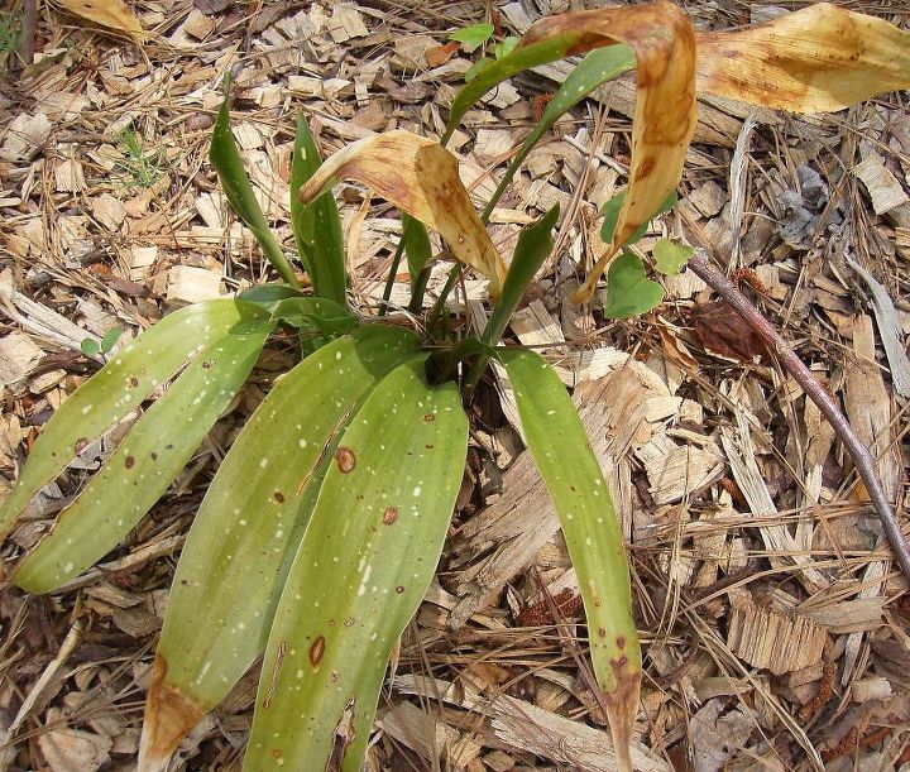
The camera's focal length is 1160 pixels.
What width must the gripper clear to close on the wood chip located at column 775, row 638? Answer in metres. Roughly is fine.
~0.03 m
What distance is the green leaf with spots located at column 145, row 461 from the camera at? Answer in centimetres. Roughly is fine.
~63 cm
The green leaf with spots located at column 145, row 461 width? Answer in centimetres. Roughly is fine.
~7 cm
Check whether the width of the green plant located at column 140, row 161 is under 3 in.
yes
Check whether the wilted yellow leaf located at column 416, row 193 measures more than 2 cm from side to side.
yes
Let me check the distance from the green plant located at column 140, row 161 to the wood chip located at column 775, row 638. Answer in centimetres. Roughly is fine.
~54 cm
